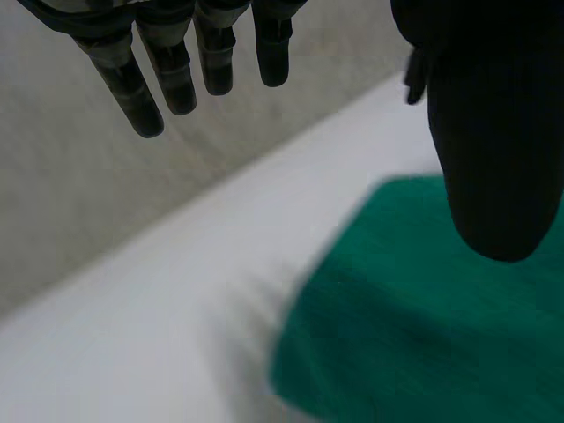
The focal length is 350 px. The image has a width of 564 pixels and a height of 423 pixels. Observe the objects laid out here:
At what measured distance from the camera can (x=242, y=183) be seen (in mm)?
646

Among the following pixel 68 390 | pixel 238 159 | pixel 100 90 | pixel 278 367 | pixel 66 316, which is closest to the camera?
pixel 278 367

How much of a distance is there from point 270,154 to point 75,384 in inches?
21.24

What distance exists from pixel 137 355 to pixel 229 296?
9.6 centimetres

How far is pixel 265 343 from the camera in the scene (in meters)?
0.252

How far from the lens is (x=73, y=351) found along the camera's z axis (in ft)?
1.228

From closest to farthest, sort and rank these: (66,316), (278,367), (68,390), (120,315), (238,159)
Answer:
(278,367) → (68,390) → (120,315) → (66,316) → (238,159)

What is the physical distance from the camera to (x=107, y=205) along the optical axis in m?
0.628

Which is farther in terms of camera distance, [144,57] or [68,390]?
[144,57]

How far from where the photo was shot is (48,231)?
0.592 meters

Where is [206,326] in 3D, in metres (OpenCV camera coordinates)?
(-0.066, 0.098, 0.301)

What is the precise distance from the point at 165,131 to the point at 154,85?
0.270 feet

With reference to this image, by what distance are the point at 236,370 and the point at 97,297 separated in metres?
0.327

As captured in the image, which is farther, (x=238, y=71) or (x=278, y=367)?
(x=238, y=71)

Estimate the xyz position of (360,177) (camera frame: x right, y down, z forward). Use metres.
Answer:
(0.095, -0.045, 0.422)

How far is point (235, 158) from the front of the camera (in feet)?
2.371

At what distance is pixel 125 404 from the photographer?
0.261 metres

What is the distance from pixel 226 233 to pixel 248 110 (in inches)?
13.78

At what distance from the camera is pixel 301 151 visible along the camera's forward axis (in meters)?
0.653

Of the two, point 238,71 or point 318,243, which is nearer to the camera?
point 318,243

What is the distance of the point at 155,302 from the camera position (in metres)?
0.380

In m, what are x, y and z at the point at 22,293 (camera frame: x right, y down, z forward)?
(-0.449, 0.136, 0.591)

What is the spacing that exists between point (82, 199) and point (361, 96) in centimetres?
64.8
